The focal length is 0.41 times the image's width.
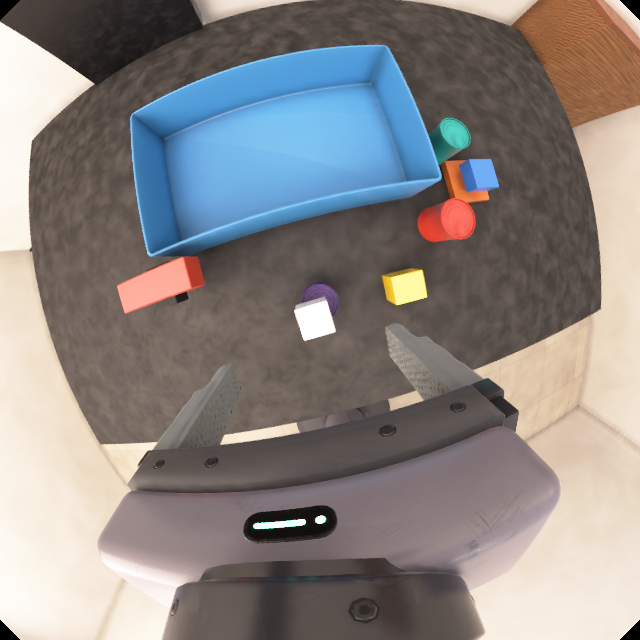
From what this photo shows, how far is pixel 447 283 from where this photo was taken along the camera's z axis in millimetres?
494

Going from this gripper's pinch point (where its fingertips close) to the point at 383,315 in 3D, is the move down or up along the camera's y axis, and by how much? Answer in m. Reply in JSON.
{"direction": "up", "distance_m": 0.038}

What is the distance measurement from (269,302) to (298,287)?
2.42 inches

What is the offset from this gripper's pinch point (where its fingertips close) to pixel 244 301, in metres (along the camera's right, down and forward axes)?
(-0.137, -0.064, 0.303)

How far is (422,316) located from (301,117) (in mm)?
465

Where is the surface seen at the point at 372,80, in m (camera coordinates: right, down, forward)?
(0.107, -0.489, 0.375)

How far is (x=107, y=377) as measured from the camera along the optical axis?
0.511m

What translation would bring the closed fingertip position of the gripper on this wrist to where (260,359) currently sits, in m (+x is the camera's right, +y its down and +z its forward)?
(-0.112, 0.050, 0.330)

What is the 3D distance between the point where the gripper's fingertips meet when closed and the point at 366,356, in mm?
354

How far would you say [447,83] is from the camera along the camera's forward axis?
1.272 ft

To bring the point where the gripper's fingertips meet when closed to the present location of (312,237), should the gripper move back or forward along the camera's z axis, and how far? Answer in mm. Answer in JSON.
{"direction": "forward", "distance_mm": 282}

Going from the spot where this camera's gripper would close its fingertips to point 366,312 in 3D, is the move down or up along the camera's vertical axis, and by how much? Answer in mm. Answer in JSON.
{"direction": "up", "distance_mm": 43}

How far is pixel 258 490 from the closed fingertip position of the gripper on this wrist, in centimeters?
13.1

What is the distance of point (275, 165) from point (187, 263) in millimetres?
254

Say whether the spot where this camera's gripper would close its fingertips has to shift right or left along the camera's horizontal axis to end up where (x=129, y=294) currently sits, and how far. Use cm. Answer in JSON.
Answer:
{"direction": "left", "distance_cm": 27.4}

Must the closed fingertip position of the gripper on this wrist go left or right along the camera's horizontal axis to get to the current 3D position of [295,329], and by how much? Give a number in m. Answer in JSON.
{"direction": "left", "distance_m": 0.041}

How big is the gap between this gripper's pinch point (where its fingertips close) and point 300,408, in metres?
0.393

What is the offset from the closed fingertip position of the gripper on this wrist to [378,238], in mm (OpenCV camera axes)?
(115, -181, 287)

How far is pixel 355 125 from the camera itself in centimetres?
41.3

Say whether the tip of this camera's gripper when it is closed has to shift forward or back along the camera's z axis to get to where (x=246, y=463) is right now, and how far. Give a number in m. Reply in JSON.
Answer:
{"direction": "back", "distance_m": 0.121}
